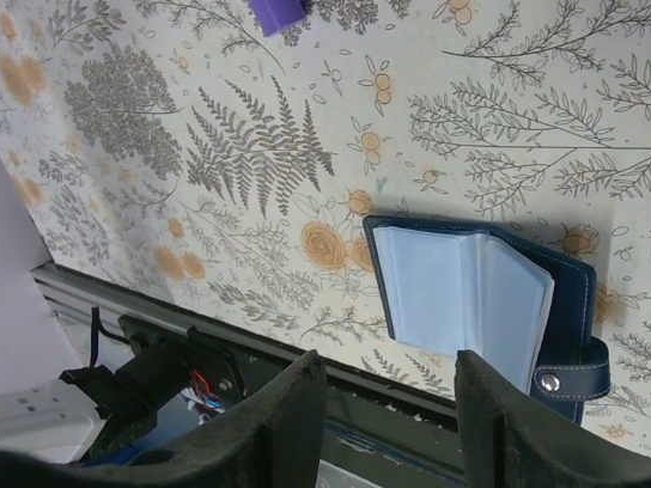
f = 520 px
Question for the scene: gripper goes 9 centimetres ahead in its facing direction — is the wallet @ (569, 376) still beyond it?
No
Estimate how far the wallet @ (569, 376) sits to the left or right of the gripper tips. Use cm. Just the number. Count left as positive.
-8.9
